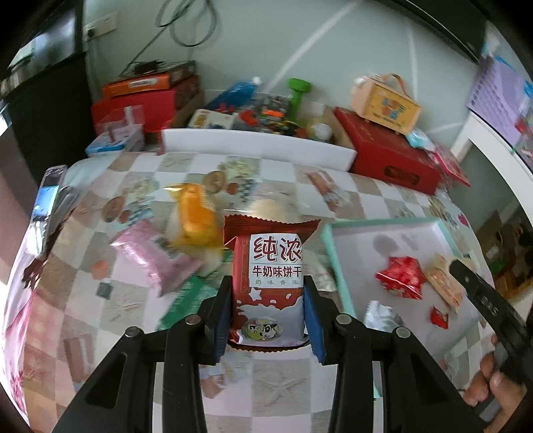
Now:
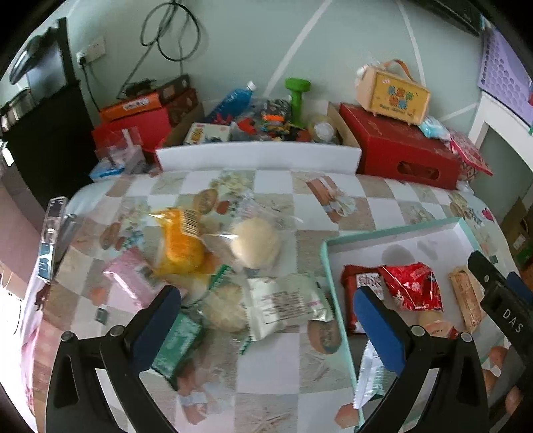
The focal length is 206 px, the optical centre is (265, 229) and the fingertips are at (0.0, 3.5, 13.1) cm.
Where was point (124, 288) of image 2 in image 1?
[136, 259]
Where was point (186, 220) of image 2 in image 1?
[204, 195]
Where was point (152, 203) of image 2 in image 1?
[160, 179]
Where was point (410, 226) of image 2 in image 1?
[395, 220]
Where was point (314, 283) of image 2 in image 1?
[318, 259]
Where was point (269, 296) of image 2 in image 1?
[286, 267]
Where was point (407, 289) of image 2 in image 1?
[393, 271]
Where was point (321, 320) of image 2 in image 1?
[326, 290]
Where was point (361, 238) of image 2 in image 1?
[356, 225]
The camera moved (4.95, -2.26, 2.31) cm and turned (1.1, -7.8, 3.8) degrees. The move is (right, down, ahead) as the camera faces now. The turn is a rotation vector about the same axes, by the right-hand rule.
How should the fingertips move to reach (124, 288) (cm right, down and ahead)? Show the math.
Same point in image 1: (136, 259)
Lens distortion: too large to triangulate
Depth: about 18.4 cm
Right of the camera: about -15.9 cm
Down from the camera: about 6.7 cm
Offset = (right, down, depth) - fingertips = (-15.9, 6.7, 18.4) - (0.0, 3.5, 13.1) = (-15.9, 3.2, 5.3) cm
Between the fingers? no
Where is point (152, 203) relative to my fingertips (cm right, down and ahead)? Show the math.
Same point in image 1: (160, 179)
Lens distortion: large, but it mostly cancels out here
Corrected for the turn = (160, 179) rotated by (-1.1, 7.8, -3.8) degrees = (191, 192)
Disparity in x = 191 - 152 = 39 px
Pixels from centre = 191 - 265 = -74 px
Depth = (focal length * move right - pixels from centre * move ahead) / disparity = (206 * 4.95 - (-74) * 2.31) / 39 = (1019.7 - (-170.94)) / 39 = 1190.64 / 39 = 30.5 cm
Right of the camera: about -19.0 cm
Down from the camera: about -4.3 cm
Offset = (right, down, depth) - fingertips = (-19.0, -4.3, 30.5) - (0.0, 3.5, 13.1) = (-19.0, -7.8, 17.4) cm
Between the fingers? no
